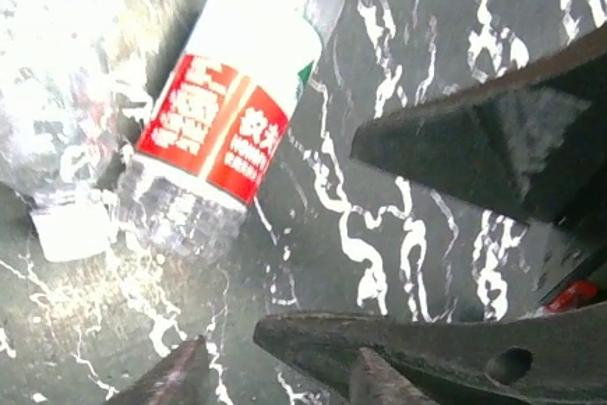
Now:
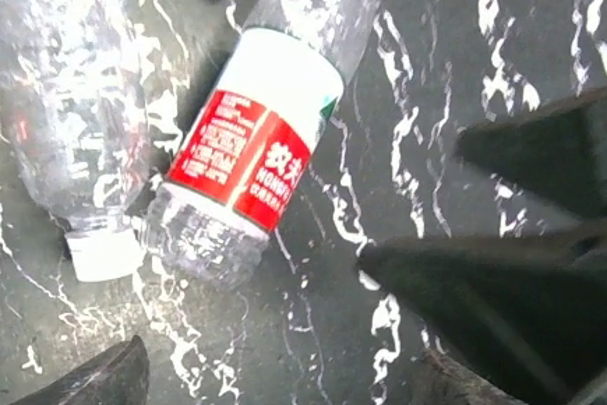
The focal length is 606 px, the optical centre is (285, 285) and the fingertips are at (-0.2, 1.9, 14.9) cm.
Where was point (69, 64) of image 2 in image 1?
[25, 29]
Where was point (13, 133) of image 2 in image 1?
out of view
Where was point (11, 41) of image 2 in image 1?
out of view
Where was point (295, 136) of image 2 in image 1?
[270, 101]
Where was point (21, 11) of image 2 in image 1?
out of view
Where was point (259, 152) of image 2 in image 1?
[232, 120]
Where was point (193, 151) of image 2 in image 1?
[162, 120]
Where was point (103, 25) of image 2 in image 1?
out of view
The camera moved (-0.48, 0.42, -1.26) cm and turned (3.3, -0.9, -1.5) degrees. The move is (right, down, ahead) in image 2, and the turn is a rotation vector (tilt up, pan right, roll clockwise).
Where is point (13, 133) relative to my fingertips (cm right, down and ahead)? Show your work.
Same point in image 1: out of view, so can't triangulate
Depth by eye ≈ 26.4 cm
Right of the camera ≈ -12.0 cm
Down from the camera ≈ -6.7 cm
From the fingertips = (right, down, depth) − fingertips = (-12.0, -6.7, 26.4) − (-0.2, 1.9, 14.9) = (-11.8, -8.6, 11.5) cm
Between the fingers? no
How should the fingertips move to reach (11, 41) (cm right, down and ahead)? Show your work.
Same point in image 1: out of view, so can't triangulate
Depth by eye ≈ 25.1 cm
Right of the camera ≈ -11.5 cm
Down from the camera ≈ -10.2 cm
From the fingertips = (right, down, depth) − fingertips = (-11.5, -10.2, 25.1) − (-0.2, 1.9, 14.9) = (-11.3, -12.1, 10.2) cm
Between the fingers? no
